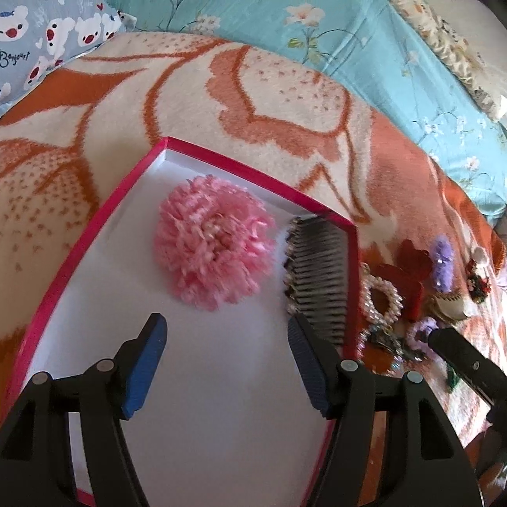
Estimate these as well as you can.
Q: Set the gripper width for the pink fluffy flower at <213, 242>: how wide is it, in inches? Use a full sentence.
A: To grasp the pink fluffy flower at <213, 242>, the gripper must open about 3.4 in.
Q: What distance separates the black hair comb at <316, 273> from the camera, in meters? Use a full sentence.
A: The black hair comb at <316, 273> has a depth from the camera of 0.185 m.
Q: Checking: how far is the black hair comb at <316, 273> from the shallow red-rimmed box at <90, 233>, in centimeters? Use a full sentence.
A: In the real scene, the black hair comb at <316, 273> and the shallow red-rimmed box at <90, 233> are separated by 17.2 cm, point to point.
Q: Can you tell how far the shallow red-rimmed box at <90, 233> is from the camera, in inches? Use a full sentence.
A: Along the camera's viewing axis, the shallow red-rimmed box at <90, 233> is 5.7 in out.
